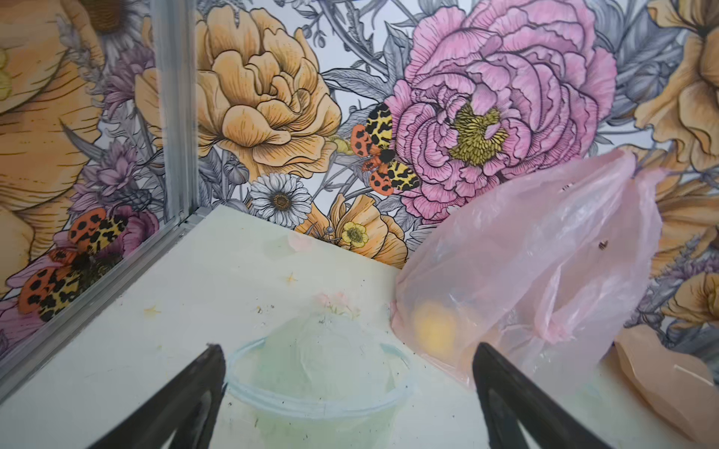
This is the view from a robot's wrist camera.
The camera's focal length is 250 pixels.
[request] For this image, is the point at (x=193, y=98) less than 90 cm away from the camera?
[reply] yes
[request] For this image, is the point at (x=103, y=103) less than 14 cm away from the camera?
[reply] no
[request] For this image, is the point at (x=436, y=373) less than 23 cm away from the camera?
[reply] no
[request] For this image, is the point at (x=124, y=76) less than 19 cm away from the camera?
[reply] no
